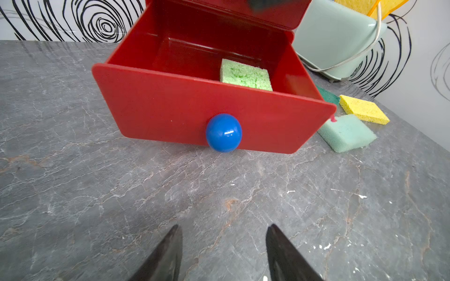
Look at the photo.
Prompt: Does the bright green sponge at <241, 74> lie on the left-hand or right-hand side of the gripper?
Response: Right

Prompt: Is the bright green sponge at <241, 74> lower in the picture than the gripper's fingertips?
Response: No

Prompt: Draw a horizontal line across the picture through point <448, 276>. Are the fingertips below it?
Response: No

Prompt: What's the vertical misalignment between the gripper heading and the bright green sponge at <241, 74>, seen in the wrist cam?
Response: Up 6.8cm

